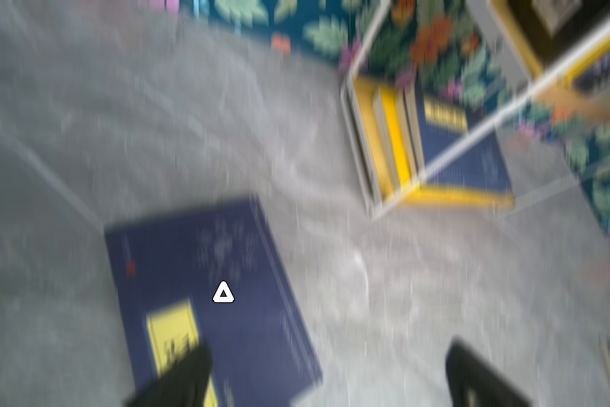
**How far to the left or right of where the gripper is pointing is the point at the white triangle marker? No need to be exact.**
96 mm to the left

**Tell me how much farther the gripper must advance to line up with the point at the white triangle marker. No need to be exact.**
109 mm

